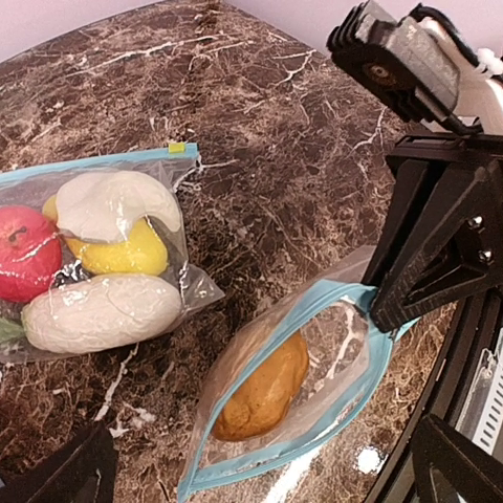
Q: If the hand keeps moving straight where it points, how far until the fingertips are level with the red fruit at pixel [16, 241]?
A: Approximately 14.3 cm.
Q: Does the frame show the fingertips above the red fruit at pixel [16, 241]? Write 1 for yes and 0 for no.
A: 0.
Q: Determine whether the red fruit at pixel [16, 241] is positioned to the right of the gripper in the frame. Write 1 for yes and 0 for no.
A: 0
